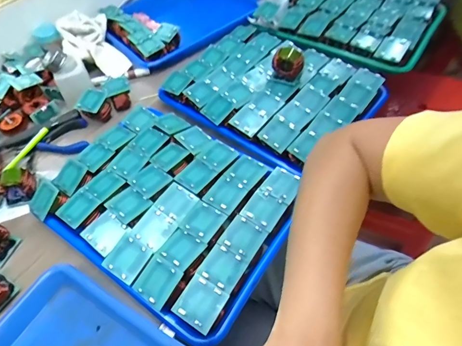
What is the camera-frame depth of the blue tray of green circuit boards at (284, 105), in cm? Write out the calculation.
Edge pixels: (158, 92), (387, 97)
Physical size across the line of sight ≈ 38.5 cm
Apparent size = √((387 − 158)² + (97 − 92)²) = 229 px
Focal length ≈ 340 px
Distance from the camera = focal length × physical size ÷ apparent size = 340 × 38.5 ÷ 229 = 57.2 cm
